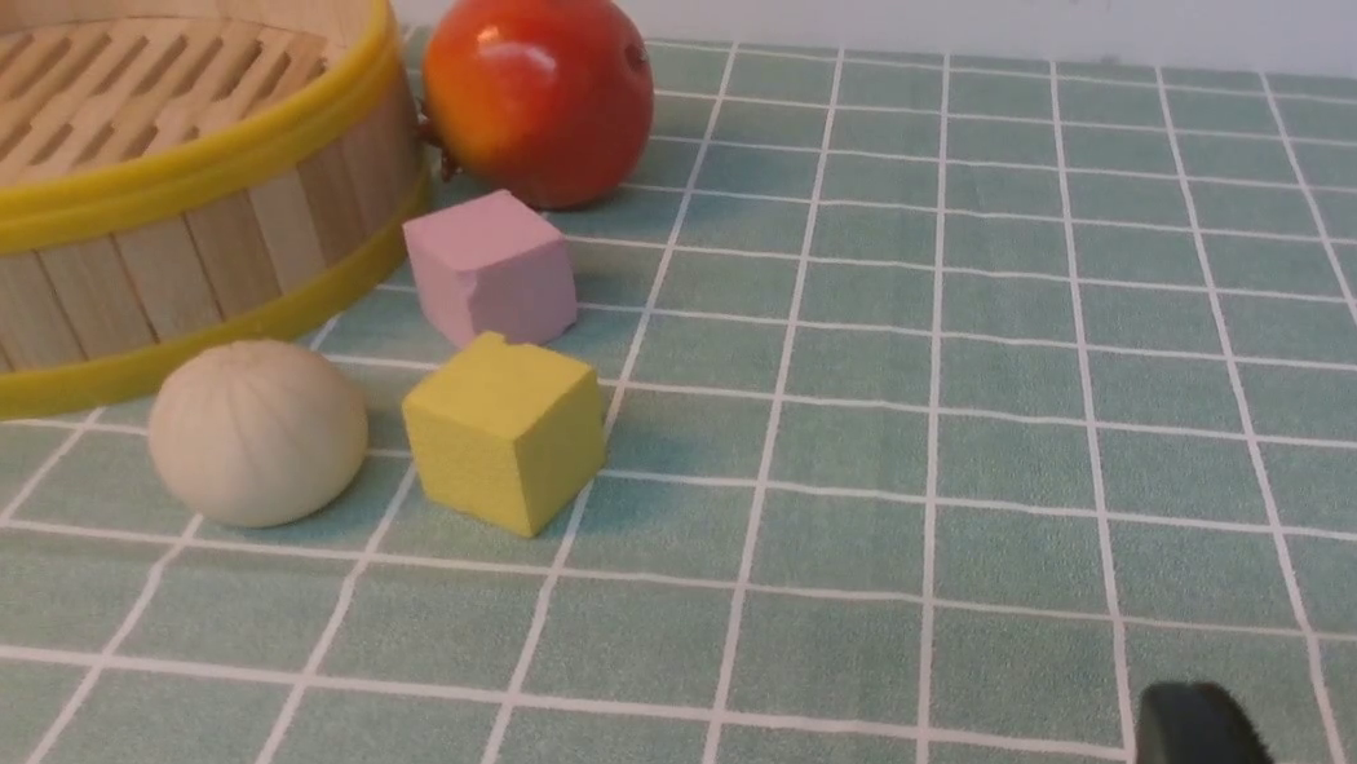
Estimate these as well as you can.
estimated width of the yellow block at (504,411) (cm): 5
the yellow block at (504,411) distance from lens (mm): 293
